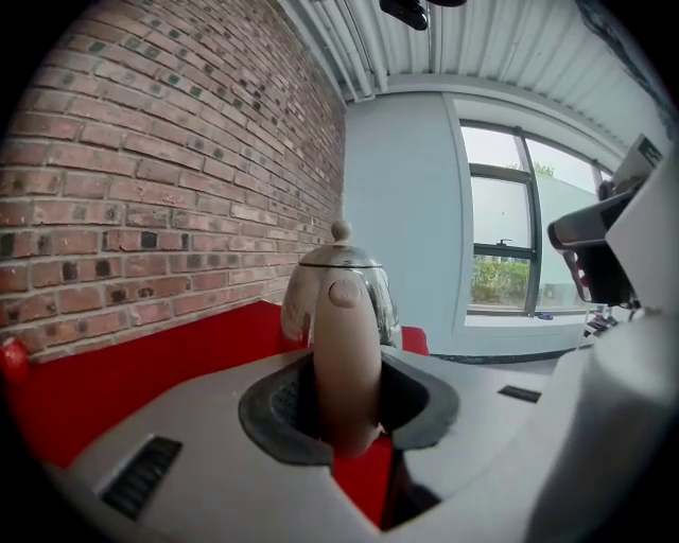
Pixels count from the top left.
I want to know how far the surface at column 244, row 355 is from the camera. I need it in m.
0.266 m

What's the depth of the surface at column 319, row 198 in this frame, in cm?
101.6 cm

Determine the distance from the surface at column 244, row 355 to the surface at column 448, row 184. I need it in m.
1.623 m

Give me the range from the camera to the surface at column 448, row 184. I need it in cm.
109.8 cm

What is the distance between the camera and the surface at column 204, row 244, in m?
0.384 m

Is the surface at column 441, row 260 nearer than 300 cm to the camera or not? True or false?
True

